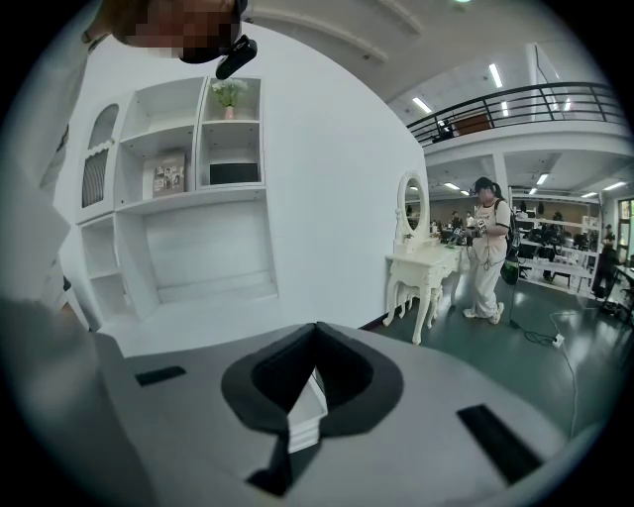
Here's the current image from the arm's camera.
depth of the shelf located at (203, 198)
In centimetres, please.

54.8 cm

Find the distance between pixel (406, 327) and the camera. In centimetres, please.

129.1 cm

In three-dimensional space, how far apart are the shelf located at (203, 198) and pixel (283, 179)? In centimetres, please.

44.3 cm

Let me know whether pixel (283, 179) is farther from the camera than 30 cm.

yes

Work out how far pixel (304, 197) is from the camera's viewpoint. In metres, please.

0.883 m

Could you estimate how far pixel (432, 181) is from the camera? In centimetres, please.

384.8 cm

